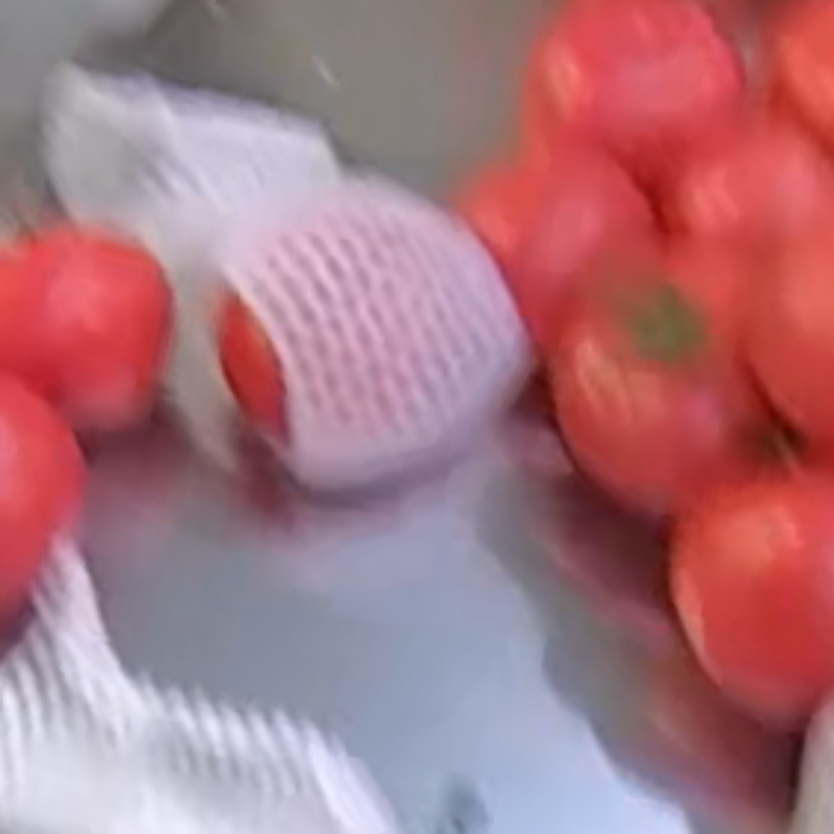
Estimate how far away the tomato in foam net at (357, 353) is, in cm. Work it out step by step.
Opposite edges: (300, 203), (440, 463)
Real size ≈ 8.7 cm
Size in the image = √((440 − 300)² + (463 − 203)²) = 295 px
Focal length ≈ 1730 px
Depth = focal length × real size ÷ size in the image = 1730 × 8.7 ÷ 295 = 51.0 cm
